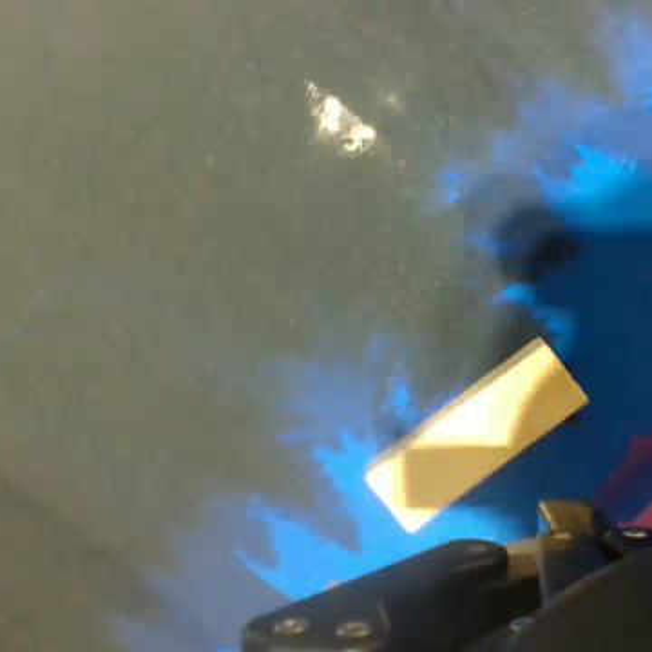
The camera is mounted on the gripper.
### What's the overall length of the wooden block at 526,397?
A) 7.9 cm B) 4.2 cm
A

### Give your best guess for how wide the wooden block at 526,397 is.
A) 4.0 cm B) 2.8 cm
B

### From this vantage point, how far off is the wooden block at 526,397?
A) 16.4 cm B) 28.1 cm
B

